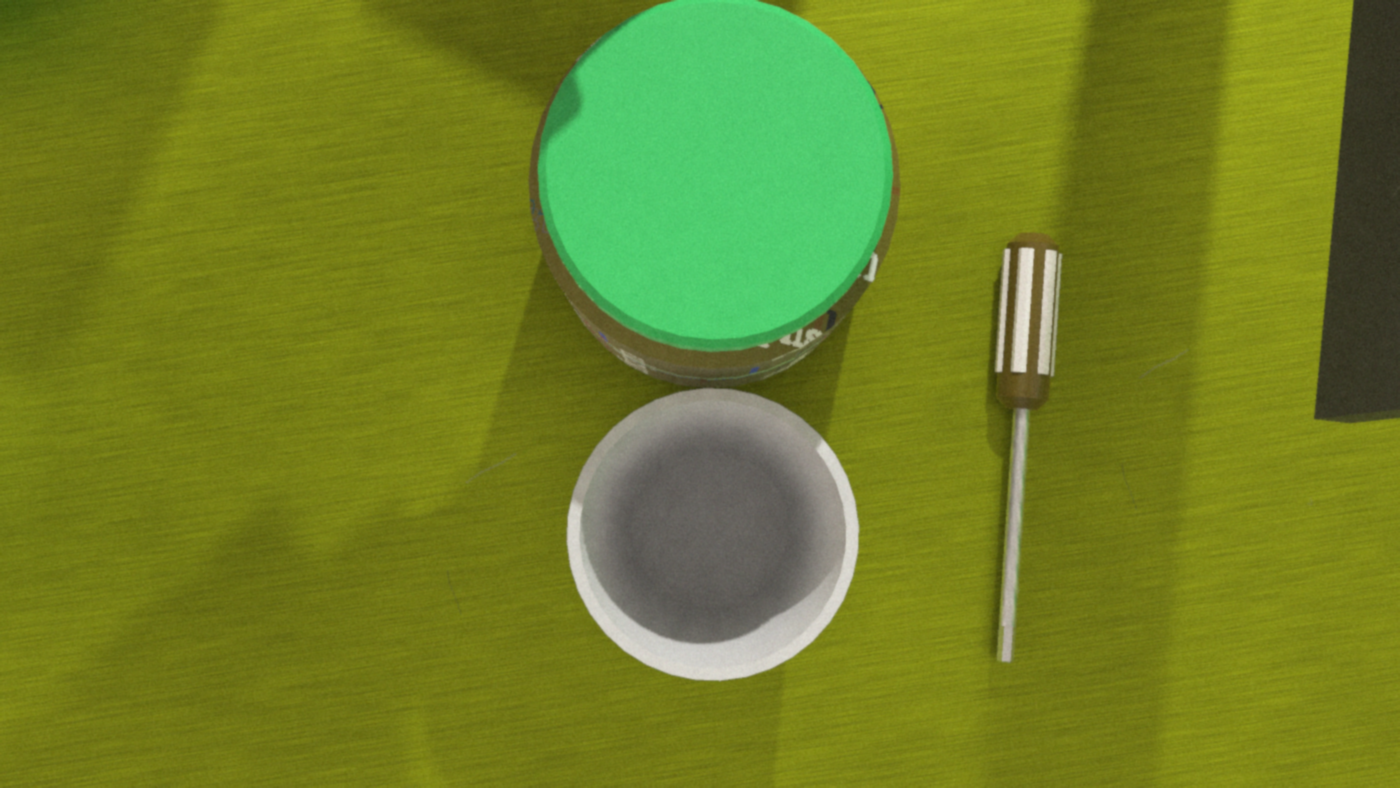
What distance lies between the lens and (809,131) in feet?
1.58

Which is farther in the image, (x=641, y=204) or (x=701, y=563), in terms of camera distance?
(x=701, y=563)

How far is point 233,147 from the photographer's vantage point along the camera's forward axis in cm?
60.1

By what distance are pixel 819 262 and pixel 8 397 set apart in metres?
0.26

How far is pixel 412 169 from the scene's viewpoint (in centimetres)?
60.0

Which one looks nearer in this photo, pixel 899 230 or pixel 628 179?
pixel 628 179

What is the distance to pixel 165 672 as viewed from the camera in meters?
0.59

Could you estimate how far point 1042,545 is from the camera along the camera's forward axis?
596mm

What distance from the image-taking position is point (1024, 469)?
0.59m

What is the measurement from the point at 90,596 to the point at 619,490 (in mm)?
159

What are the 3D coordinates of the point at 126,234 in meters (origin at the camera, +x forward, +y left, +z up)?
(0.599, 0.165, 0.046)

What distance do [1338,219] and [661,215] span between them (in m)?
0.15

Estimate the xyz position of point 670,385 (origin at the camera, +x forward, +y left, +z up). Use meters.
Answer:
(0.598, 0.008, 0.002)

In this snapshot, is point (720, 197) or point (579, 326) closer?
point (720, 197)

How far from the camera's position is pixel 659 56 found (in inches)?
19.02

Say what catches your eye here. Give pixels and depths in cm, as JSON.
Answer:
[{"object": "cup", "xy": [712, 534], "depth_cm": 59.2}, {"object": "screwdriver", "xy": [1023, 386], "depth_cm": 58.3}]

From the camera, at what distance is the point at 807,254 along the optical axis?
0.48 meters

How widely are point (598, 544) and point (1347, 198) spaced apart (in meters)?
0.20
